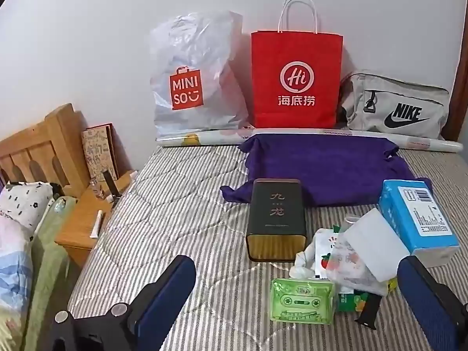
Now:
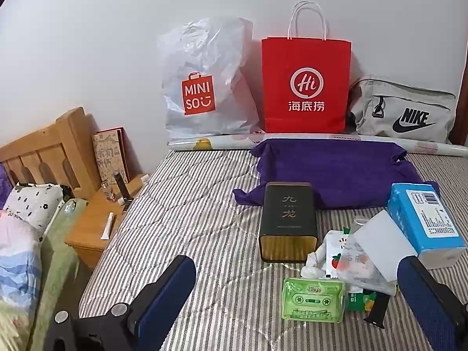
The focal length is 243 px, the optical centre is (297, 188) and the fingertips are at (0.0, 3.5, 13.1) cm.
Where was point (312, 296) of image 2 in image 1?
[301, 297]
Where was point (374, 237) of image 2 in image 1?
[365, 236]
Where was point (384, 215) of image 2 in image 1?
[376, 213]
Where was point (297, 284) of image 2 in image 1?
[285, 285]
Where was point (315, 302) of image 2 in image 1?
[305, 303]
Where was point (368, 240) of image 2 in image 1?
[359, 239]
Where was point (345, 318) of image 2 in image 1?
[335, 320]
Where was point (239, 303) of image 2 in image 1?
[226, 304]
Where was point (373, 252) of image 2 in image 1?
[363, 251]
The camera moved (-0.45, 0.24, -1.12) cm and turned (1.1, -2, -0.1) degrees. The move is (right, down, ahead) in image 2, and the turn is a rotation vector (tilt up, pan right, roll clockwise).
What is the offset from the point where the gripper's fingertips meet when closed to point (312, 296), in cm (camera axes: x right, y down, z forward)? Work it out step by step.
Same point in image 1: (301, 297)
Lens distortion: small
Corrected for the turn = (301, 297) rotated by (-1.1, 2, 0.1) degrees = (309, 303)
Disparity in y = 303 - 296 = 7 px, too small to triangulate
Depth by eye: about 26.4 cm
Right of the camera: about 1.8 cm
Down from the camera: about 12.7 cm
Offset = (right, down, depth) - fingertips = (1.8, 12.7, 26.4) - (0.0, 3.5, 13.1) = (1.8, 9.2, 13.3) cm
Between the fingers? no
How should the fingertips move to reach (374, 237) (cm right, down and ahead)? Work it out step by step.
Same point in image 1: (365, 236)
Lens distortion: small
Corrected for the turn = (365, 236) rotated by (-1.1, 2, 0.1) degrees = (374, 242)
Disparity in y = 242 - 237 = 5 px, too small to triangulate
Depth by eye: about 28.2 cm
Right of the camera: about 9.4 cm
Down from the camera: about 6.1 cm
Offset = (right, down, depth) - fingertips = (9.4, 6.1, 28.2) - (0.0, 3.5, 13.1) = (9.4, 2.6, 15.1) cm
Between the fingers? no
